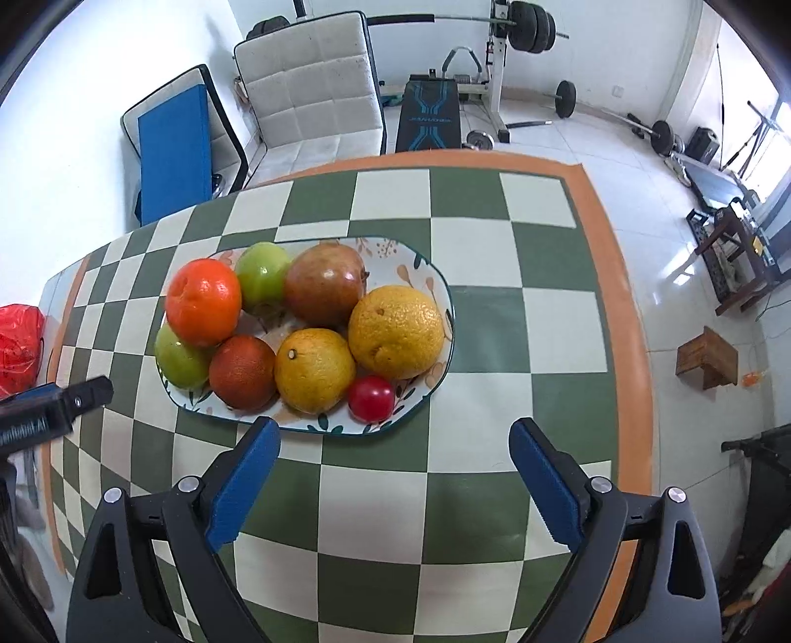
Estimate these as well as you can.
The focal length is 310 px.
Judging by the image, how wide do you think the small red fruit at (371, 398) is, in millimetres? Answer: 32 mm
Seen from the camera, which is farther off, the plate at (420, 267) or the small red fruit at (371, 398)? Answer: The plate
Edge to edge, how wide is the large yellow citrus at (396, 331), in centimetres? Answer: 5.9 cm
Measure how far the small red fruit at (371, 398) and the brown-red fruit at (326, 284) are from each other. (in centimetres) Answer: 7.8 cm
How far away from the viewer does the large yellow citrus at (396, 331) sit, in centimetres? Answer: 17.1 cm
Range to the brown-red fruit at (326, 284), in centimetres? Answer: 19.3 cm
